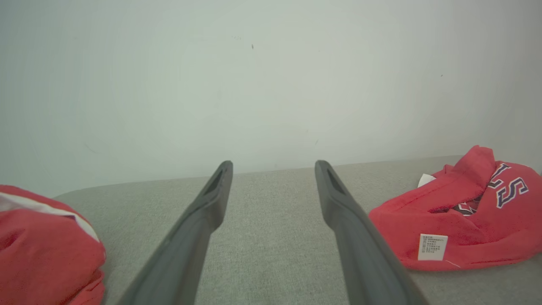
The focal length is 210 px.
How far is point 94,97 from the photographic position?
451 millimetres

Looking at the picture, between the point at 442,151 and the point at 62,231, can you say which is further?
the point at 442,151

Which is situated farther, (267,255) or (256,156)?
(256,156)

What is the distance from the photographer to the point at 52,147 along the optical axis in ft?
1.55

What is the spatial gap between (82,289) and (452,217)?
0.39m

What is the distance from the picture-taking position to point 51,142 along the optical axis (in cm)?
46.7

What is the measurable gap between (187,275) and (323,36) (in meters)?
0.57

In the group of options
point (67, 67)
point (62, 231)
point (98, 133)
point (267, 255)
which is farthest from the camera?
point (98, 133)

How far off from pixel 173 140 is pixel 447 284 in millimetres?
575

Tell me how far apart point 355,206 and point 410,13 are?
26.51 inches

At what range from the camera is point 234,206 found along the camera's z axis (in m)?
0.32

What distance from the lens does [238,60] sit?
0.48 m

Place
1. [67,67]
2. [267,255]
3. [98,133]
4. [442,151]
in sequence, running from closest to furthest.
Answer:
[267,255] → [67,67] → [98,133] → [442,151]

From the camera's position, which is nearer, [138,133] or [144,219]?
[144,219]

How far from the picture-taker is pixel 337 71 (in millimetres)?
536

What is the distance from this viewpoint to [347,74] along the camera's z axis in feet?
1.79

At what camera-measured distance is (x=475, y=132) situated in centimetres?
71.6

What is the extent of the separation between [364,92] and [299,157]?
260mm

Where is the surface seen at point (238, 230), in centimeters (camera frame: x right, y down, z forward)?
(-4.4, 9.1, 26.9)

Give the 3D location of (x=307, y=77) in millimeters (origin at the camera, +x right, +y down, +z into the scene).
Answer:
(91, -218, 528)

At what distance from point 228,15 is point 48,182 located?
24.48 inches

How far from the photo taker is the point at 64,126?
1.511 feet

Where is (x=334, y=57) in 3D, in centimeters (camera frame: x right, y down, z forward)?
(16.0, -26.8, 52.0)
